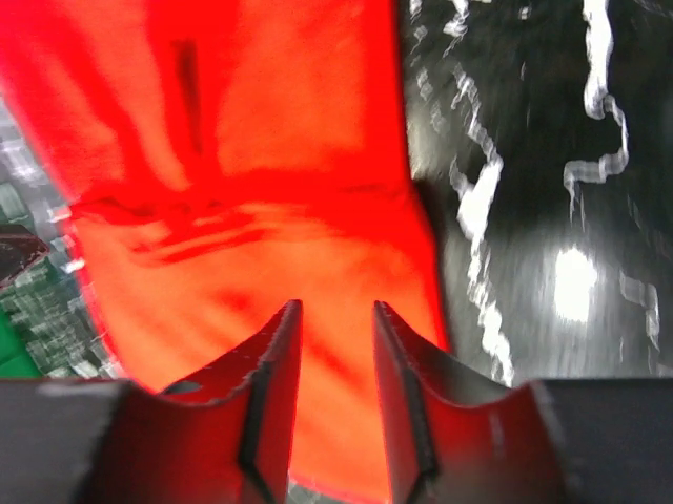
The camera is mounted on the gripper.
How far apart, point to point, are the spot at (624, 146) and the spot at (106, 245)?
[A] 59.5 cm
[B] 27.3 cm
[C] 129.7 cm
B
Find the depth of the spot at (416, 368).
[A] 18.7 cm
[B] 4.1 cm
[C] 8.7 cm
C
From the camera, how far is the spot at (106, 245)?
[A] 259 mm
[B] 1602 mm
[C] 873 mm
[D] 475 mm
A
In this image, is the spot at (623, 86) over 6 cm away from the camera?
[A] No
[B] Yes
B
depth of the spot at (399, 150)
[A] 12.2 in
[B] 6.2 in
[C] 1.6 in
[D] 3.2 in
B
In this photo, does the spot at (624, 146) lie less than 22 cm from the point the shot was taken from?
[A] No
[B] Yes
B
